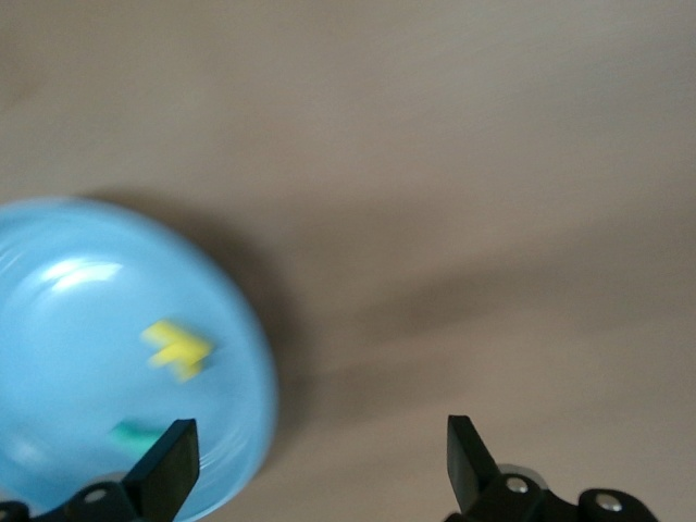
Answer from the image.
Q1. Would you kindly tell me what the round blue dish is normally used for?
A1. Serving or holding food.

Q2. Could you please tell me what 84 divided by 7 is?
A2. 84 divided by 7 is 12.

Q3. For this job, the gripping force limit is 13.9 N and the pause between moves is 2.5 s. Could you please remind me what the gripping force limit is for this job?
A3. The gripping force limit is 13.9 N.

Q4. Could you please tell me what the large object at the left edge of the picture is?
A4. It is a round, shiny blue dish that looks like a plate or shallow bowl.

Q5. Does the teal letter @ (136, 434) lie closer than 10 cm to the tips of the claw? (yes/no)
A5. no

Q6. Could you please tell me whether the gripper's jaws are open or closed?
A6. They are open.

